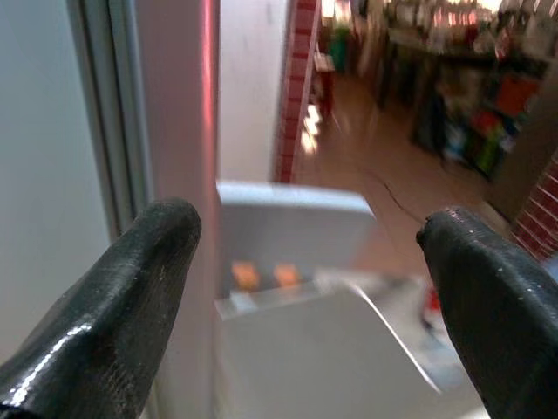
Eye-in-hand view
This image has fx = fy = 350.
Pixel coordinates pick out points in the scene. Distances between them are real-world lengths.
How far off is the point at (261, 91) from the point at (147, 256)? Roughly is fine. around 84 cm
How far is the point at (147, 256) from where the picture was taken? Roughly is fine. around 7 cm
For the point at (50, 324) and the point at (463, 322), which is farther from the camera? the point at (463, 322)
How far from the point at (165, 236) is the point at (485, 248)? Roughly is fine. around 7 cm
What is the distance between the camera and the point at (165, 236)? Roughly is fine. around 8 cm
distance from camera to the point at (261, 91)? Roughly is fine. around 85 cm
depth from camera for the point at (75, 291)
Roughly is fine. around 6 cm
